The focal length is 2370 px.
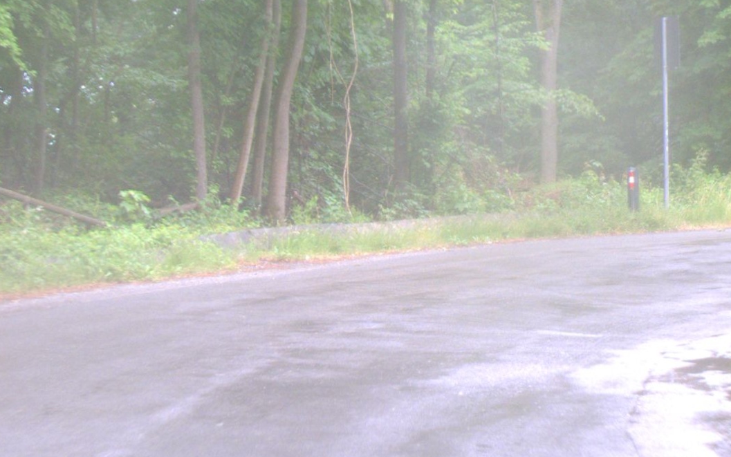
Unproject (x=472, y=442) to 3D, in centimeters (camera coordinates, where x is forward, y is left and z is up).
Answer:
(1243, -56, -111)

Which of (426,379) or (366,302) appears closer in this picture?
(426,379)

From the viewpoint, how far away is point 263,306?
2147 cm

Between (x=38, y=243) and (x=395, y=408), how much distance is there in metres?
11.3

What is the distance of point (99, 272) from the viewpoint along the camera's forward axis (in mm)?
24462

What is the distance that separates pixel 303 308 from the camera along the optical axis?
69.9 feet

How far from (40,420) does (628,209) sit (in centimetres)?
2545

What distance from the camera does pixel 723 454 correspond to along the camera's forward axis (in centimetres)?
1223

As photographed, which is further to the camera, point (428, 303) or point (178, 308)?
point (428, 303)

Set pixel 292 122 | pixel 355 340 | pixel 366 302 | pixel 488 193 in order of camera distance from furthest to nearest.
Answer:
pixel 292 122 → pixel 488 193 → pixel 366 302 → pixel 355 340

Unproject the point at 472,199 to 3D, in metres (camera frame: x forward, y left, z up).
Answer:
(38.42, -1.73, 0.47)

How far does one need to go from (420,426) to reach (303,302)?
8937mm

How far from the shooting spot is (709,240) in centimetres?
3264

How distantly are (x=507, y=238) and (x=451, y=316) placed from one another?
12978 millimetres

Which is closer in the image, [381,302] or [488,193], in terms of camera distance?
[381,302]

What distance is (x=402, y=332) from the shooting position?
1930 centimetres

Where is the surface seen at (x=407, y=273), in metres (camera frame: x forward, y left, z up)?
(26.61, -0.47, -0.50)

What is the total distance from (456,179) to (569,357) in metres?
25.2

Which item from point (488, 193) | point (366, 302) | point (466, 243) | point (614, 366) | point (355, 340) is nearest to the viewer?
point (614, 366)

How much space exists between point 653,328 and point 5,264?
6467 millimetres

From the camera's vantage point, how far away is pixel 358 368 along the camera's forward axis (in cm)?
1660

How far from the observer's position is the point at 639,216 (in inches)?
1461

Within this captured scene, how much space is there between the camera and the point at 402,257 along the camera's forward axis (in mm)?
29436
